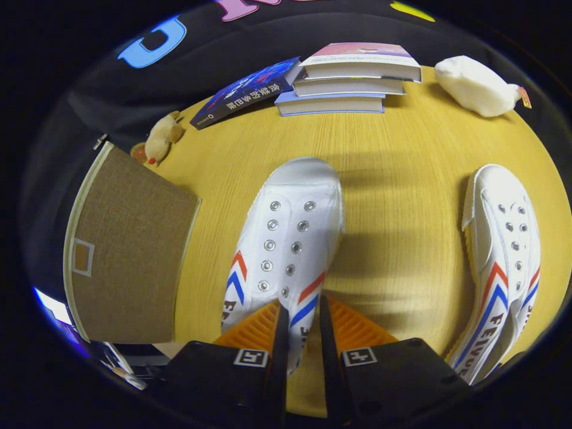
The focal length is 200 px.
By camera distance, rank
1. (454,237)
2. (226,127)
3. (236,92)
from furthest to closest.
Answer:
(226,127) > (236,92) > (454,237)

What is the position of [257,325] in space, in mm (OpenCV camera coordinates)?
(-19, 74, 97)

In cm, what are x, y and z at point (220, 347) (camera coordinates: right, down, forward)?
(-3.3, 6.9, 6.6)

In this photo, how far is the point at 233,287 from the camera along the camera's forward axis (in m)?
0.137

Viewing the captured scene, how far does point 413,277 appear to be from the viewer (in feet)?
0.433

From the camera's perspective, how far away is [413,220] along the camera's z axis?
0.502ft

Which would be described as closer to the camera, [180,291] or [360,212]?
[360,212]

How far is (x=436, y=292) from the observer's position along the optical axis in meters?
0.116

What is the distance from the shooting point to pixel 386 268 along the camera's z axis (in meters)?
0.146

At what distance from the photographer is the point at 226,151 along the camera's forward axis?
321mm

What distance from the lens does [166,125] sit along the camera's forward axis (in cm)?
44.8

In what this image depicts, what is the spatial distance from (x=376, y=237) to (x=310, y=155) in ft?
0.473

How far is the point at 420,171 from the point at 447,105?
0.669 ft

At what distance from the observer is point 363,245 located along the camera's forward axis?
0.164 m

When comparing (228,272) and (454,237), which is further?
(228,272)

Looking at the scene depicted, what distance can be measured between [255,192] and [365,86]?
22.8cm

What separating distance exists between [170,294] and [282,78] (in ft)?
1.366

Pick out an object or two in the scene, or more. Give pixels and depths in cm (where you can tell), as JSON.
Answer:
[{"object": "storage box", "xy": [126, 251]}, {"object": "desk", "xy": [397, 155], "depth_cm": 18.9}, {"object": "stacked books", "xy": [347, 77], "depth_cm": 19.2}]
